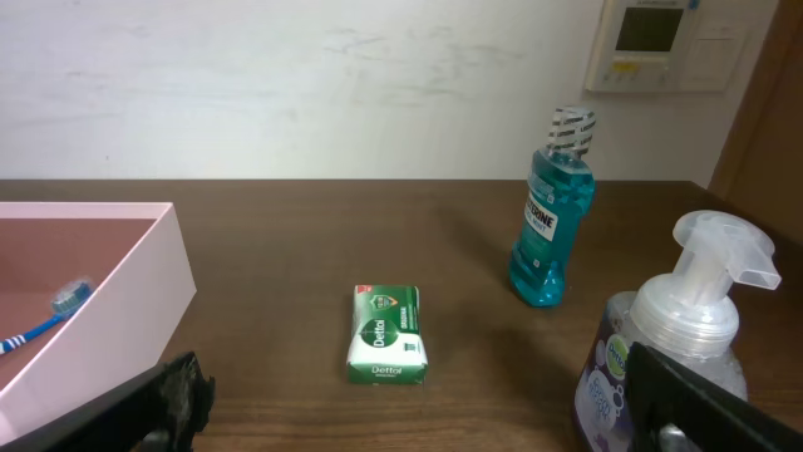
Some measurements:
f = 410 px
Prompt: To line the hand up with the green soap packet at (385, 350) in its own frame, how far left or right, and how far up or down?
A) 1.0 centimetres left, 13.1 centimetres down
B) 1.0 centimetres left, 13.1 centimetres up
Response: A

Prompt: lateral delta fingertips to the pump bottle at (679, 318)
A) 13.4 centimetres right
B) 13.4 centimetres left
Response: A

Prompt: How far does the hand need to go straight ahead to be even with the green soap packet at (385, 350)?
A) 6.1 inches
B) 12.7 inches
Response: A

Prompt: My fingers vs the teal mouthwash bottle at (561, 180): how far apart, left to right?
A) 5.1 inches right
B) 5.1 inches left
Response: A

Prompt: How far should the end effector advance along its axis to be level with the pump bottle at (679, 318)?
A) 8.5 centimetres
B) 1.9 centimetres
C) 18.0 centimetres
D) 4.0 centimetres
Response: A

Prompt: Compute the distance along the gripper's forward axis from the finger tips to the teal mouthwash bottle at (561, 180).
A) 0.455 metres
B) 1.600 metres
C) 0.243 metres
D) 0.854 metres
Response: C

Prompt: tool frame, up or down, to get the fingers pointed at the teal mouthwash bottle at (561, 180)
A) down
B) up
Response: A

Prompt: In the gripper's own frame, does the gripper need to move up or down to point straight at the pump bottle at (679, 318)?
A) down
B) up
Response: A

